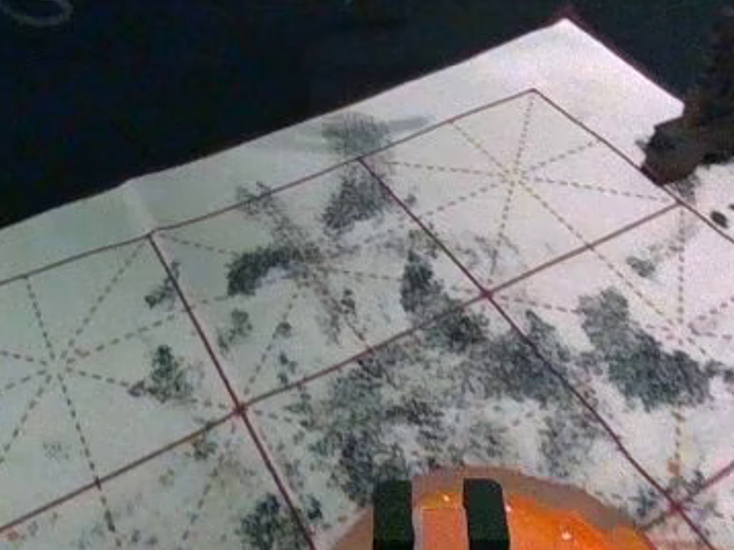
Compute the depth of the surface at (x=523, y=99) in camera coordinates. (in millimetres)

383 millimetres

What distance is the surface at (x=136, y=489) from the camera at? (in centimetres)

26 centimetres

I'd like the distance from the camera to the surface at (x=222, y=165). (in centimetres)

37 centimetres

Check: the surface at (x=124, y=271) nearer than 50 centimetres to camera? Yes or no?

yes

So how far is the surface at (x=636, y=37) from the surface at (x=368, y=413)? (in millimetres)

266 millimetres

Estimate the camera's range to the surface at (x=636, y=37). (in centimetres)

42 centimetres

